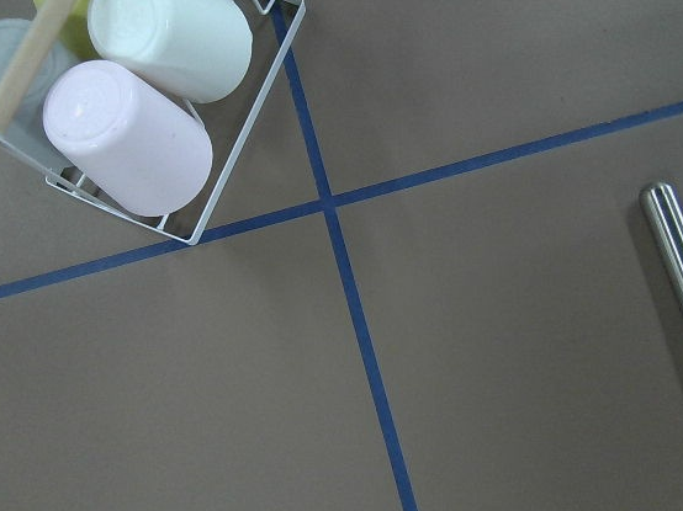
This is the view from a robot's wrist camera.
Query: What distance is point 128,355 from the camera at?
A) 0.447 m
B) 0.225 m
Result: A
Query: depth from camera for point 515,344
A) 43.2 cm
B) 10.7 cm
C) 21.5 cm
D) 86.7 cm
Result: A
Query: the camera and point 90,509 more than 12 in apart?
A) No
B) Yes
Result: B
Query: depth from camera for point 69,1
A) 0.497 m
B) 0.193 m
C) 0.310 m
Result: C
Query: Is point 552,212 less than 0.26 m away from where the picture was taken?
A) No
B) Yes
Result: A
